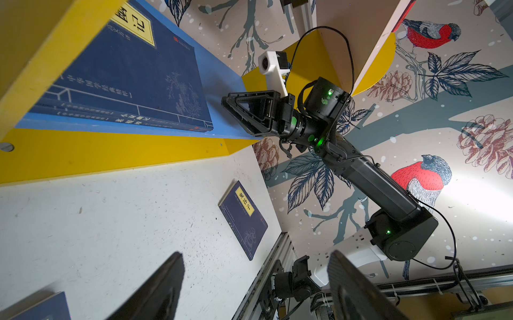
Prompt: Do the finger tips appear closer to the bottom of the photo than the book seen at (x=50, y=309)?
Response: No

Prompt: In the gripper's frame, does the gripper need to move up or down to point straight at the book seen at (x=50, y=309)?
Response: Down

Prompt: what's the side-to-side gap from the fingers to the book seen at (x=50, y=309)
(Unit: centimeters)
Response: Left by 19.8 cm

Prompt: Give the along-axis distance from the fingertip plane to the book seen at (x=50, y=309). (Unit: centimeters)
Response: 3.5 cm

